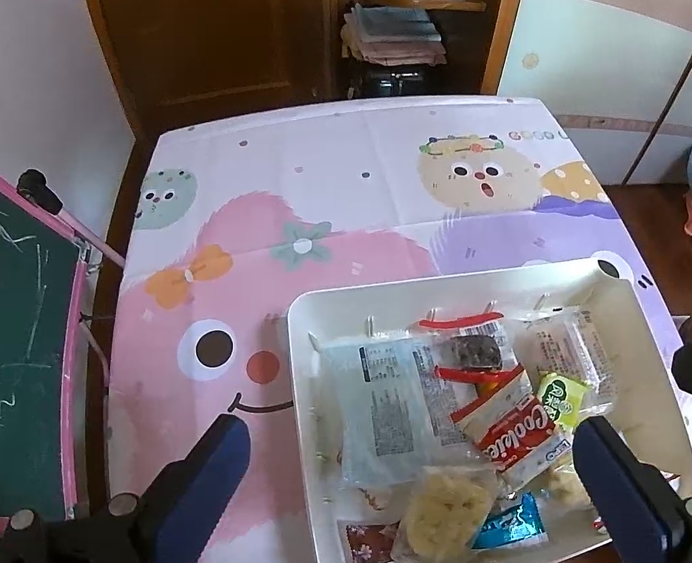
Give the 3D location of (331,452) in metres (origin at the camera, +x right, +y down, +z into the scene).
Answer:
(-0.015, 0.150, 0.341)

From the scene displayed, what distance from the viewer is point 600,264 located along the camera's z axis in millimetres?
438

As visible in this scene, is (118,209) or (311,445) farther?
(118,209)

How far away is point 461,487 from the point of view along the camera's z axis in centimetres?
25.3

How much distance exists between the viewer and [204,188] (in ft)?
1.758

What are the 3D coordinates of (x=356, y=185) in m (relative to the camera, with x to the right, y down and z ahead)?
(0.012, -0.123, 0.519)

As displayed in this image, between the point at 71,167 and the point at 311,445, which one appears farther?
the point at 71,167

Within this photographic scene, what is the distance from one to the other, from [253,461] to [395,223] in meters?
0.306

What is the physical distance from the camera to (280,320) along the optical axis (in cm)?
42.3

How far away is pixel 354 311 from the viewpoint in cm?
36.2

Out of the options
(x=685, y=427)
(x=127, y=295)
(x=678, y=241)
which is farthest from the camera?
(x=678, y=241)

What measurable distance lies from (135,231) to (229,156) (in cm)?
17.2

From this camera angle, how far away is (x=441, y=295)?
36.0cm

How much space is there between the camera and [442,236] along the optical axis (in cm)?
46.9

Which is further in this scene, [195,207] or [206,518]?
[195,207]

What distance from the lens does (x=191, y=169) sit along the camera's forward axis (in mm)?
559

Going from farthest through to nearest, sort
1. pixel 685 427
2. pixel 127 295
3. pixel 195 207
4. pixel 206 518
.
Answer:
pixel 195 207 > pixel 127 295 > pixel 685 427 > pixel 206 518

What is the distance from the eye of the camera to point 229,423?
0.107 metres

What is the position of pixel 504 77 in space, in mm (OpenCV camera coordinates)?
(414, -574, 975)

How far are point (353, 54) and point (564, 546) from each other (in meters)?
1.356

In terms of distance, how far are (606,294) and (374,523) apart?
31.4 centimetres

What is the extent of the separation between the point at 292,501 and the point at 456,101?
62.2 centimetres

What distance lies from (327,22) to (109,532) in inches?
63.56
